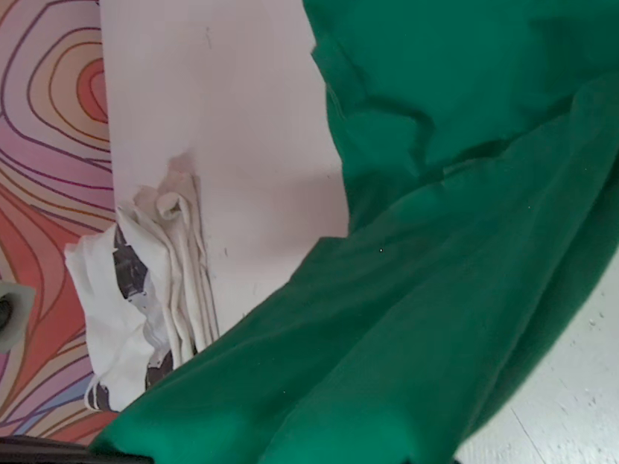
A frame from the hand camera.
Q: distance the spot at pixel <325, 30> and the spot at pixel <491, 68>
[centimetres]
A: 14.5 centimetres
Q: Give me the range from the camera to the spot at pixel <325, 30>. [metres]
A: 0.355 metres
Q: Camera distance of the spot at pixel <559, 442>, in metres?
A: 0.244 metres
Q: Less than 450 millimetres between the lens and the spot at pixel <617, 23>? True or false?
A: true
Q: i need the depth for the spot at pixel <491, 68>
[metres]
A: 0.248 metres
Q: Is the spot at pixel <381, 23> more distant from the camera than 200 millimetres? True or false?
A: true
